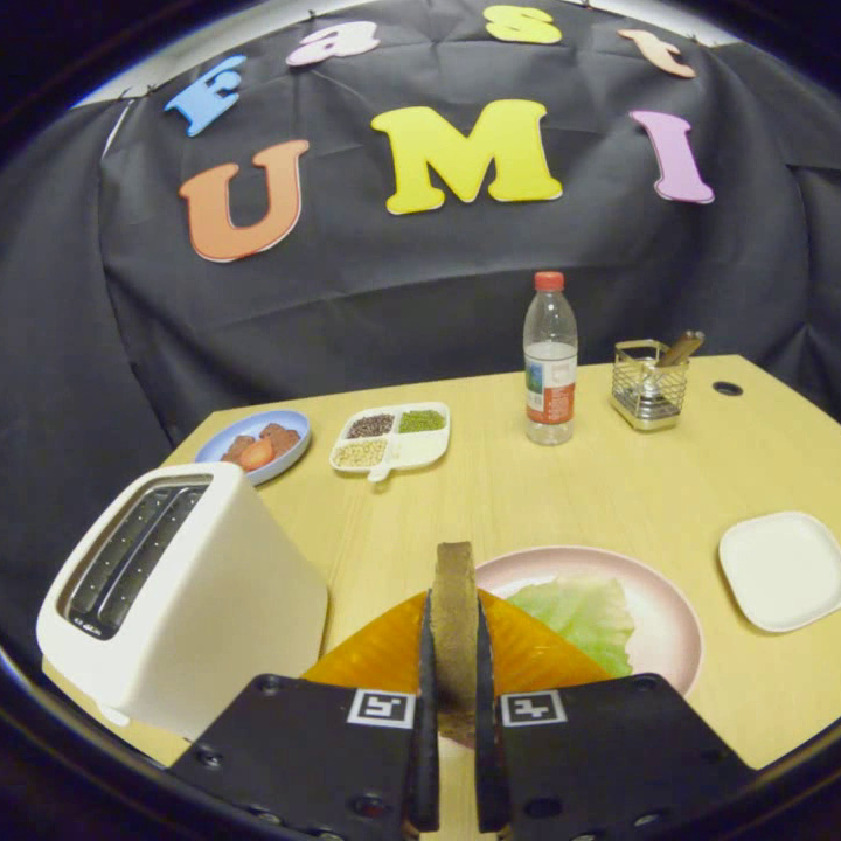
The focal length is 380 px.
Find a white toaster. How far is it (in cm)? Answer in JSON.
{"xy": [183, 609], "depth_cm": 11.7}
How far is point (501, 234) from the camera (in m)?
0.668
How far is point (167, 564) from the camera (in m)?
0.129
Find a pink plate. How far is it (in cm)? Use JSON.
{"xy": [667, 646], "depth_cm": 19.8}
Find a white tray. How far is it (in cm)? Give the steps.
Location: (412, 447)
Opposite edges: (331, 450), (449, 435)
Size in the image = √((449 − 331)² + (450 − 435)²) = 119 px
Physical size ≈ 16.7 cm
Distance from the camera = focal length × physical size ÷ size in the image = 380 × 16.7 ÷ 119 = 53.3 cm
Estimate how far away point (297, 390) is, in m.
0.800
